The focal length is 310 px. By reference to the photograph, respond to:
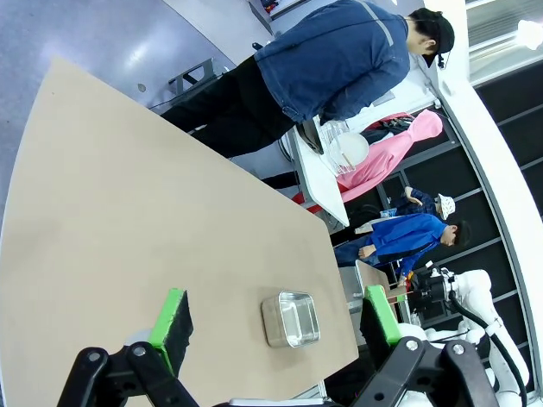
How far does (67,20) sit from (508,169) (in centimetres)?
475.8

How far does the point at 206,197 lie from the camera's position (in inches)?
25.35

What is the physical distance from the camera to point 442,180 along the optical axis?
4.096 meters

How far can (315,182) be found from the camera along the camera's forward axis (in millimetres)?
1452

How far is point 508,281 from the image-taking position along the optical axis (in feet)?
10.194

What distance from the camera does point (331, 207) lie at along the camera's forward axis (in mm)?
1540

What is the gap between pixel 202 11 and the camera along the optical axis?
2.611 meters

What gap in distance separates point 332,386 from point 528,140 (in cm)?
390.6

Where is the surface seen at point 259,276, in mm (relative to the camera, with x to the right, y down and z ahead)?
(-28, 168, 708)

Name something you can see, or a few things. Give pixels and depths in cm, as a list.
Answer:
- table (127, 213): 44.1 cm

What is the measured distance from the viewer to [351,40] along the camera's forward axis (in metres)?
0.938

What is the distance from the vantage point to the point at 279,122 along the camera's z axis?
1157 mm

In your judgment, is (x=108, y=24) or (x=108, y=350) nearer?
(x=108, y=350)

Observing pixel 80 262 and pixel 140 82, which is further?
pixel 140 82

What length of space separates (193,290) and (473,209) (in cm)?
431.9

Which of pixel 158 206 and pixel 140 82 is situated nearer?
pixel 158 206

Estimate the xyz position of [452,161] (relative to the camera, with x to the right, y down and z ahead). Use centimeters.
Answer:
(266.0, -62.3, 405.1)

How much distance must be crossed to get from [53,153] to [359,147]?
178.1 centimetres
